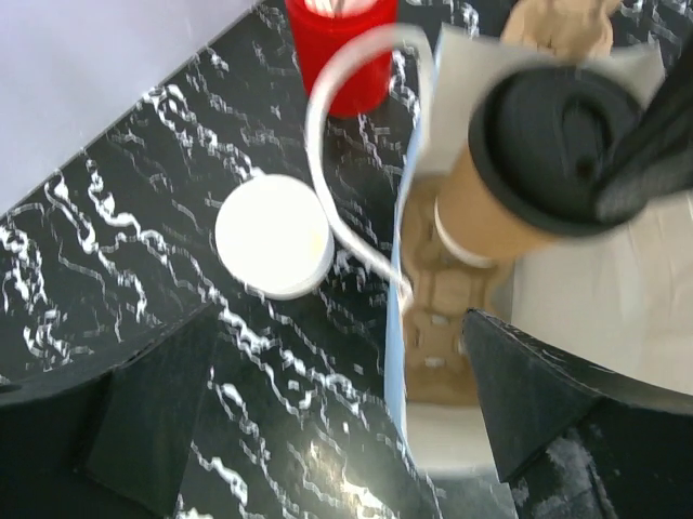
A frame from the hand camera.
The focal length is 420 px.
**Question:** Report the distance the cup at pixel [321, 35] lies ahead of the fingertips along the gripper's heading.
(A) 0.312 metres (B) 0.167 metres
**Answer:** A

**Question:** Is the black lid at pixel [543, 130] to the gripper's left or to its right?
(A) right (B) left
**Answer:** A

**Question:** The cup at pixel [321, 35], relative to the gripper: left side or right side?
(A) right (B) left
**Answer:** B

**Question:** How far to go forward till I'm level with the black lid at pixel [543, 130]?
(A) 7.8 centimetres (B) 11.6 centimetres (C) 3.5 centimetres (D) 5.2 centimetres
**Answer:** A

